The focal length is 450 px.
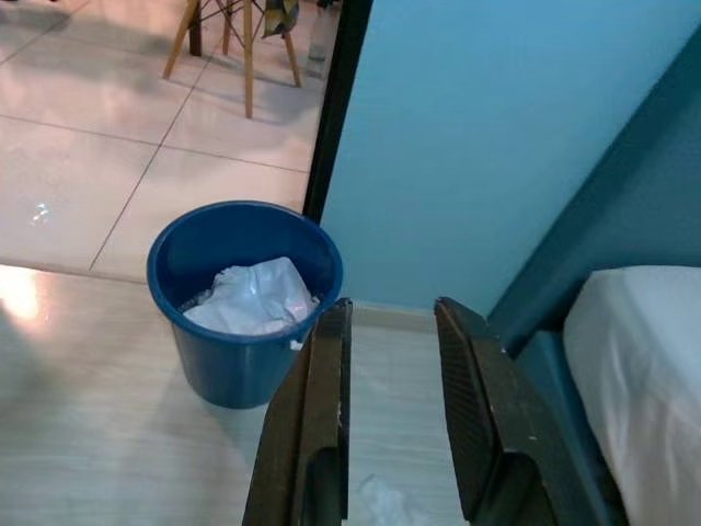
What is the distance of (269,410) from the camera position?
7.8 cm

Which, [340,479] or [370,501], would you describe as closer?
[340,479]

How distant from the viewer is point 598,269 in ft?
2.41

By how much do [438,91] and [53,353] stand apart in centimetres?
80.0

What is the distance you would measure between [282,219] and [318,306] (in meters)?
0.18

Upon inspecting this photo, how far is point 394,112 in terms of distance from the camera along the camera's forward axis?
2.120 ft

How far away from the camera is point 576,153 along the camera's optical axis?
0.68m

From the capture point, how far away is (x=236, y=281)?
81.5 centimetres

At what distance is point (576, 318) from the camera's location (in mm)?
745

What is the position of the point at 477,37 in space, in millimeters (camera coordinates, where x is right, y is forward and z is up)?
(158, 562, 280)

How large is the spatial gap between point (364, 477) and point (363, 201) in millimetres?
476

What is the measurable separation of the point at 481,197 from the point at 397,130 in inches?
7.67

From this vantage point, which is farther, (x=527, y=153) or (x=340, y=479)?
(x=527, y=153)

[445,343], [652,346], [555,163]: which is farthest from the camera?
[555,163]

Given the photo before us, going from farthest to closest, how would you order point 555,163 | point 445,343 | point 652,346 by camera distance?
point 555,163 → point 652,346 → point 445,343

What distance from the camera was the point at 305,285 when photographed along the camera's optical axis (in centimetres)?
82.8

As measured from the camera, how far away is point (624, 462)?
57.7 centimetres

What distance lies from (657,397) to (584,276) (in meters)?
0.24

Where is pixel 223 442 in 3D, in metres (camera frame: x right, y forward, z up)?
(-0.221, 0.767, -0.316)

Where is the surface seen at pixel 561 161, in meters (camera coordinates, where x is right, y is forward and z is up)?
(0.326, 0.693, 0.151)

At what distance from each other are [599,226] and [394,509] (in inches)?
22.07

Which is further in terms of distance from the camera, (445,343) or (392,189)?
(392,189)

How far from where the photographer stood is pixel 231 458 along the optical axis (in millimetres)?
752
